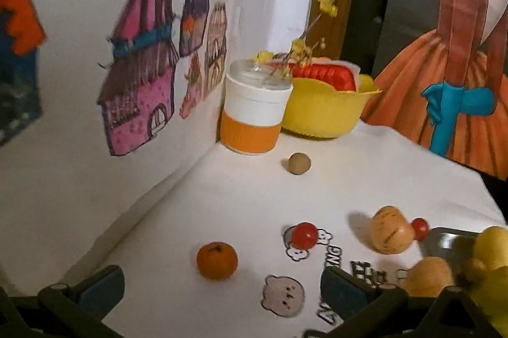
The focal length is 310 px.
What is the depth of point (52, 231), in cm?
14.8
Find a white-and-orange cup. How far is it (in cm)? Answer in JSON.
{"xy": [257, 92], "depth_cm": 33.9}
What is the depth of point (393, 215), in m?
0.250
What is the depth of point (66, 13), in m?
0.115
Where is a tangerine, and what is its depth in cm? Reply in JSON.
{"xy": [216, 258], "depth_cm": 21.4}
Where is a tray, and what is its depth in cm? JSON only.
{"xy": [453, 245], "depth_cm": 27.6}
